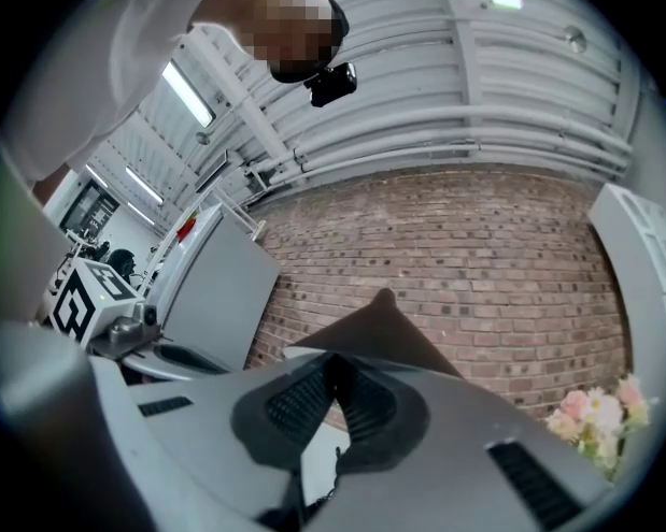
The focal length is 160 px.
From where this photo was taken, how far away is the spot at column 427, row 288 (m)?
Answer:
0.66
Compute the depth of the spot at column 305, row 199 in camera coordinates. I need it in m.
Answer:
1.54
Is the spot at column 314, row 159 nearer the camera than the spot at column 408, row 206, or is it the reverse?
Answer:
spot at column 408, row 206
What depth would a depth sensor at the camera report for the spot at column 370, row 158 (m)?
Answer:
1.27
Tell me how far into the scene the spot at column 326, row 172 sits, measured from the camera. I need it in m.
Answer:
1.53
Would you say the spot at column 288, row 214 lies more than 1 m from where the camera is?
Answer:
yes
Estimate the true distance between the spot at column 288, row 214 and the spot at column 326, row 172. I need it in m.
Answer:
0.58
